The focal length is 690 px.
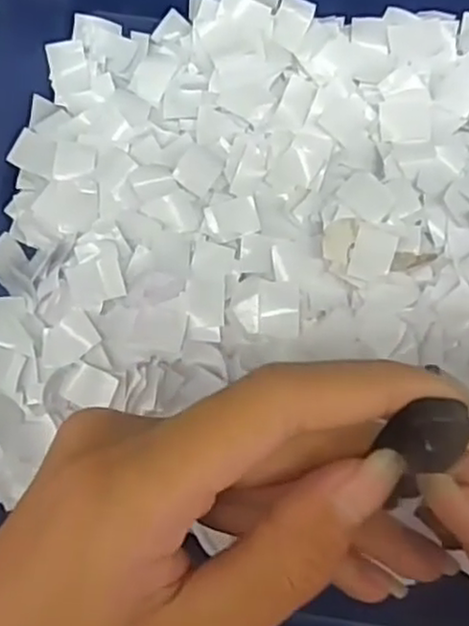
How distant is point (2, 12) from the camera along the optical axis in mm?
253

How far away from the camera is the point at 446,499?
15.2 centimetres

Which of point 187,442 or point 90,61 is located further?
point 90,61

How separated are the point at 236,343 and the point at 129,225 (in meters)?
0.060

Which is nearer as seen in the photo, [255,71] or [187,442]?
[187,442]

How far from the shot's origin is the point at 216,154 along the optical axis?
0.856ft

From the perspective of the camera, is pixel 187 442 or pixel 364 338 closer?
pixel 187 442

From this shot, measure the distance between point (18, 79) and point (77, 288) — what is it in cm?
8.5

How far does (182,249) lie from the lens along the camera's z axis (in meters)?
0.261

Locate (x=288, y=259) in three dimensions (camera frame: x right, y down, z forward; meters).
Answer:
(0.020, -0.021, 0.261)

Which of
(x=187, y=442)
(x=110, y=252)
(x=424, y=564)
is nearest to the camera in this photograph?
(x=187, y=442)

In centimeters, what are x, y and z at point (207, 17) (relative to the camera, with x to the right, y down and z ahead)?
(-1.1, -11.6, 26.6)

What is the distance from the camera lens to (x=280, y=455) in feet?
0.528

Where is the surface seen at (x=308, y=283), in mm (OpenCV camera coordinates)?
(28, -11, 260)

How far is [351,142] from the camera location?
0.871 feet

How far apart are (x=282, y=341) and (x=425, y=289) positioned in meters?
0.056

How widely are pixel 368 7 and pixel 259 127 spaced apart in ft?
0.210

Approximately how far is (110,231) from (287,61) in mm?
96

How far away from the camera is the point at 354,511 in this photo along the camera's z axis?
15.2 cm

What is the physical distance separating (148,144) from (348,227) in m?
0.082

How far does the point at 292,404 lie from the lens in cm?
14.5

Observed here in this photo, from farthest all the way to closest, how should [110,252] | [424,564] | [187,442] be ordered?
[110,252] → [424,564] → [187,442]

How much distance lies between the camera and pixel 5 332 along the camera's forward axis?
0.259m
